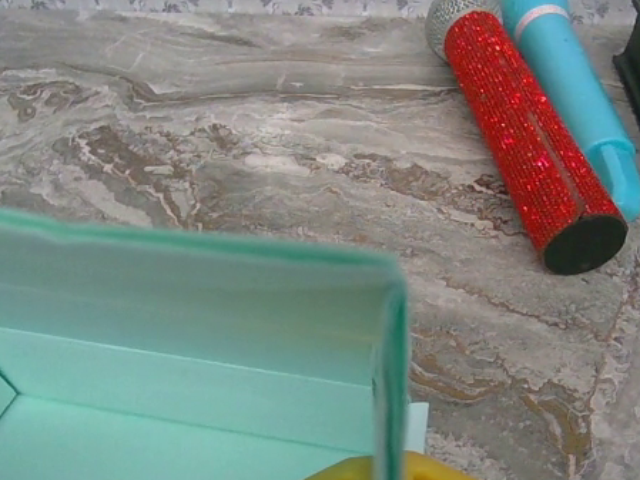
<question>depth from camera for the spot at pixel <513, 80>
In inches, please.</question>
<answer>11.4</answer>
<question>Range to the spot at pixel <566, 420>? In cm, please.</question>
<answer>19.2</answer>
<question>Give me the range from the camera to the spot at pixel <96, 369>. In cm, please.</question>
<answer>18.6</answer>
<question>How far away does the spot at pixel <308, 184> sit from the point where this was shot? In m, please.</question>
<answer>0.300</answer>
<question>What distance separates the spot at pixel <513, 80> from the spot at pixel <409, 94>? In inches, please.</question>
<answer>3.3</answer>
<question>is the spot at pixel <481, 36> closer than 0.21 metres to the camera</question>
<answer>No.</answer>
